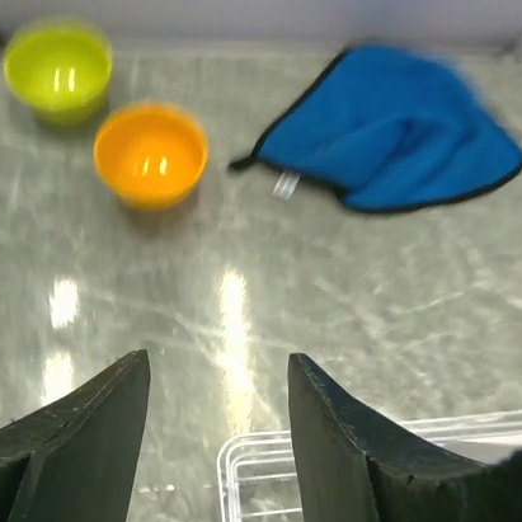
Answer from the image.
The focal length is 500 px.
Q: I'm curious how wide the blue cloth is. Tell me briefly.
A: Somewhere near 27.3 centimeters.
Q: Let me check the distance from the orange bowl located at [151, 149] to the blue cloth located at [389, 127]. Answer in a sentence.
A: That's roughly 26.3 centimeters.
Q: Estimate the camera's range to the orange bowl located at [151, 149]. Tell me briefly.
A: 53.3 centimeters from the camera.
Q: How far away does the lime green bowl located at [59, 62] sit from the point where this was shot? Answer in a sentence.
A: The camera is 56.4 centimeters from the lime green bowl located at [59, 62].
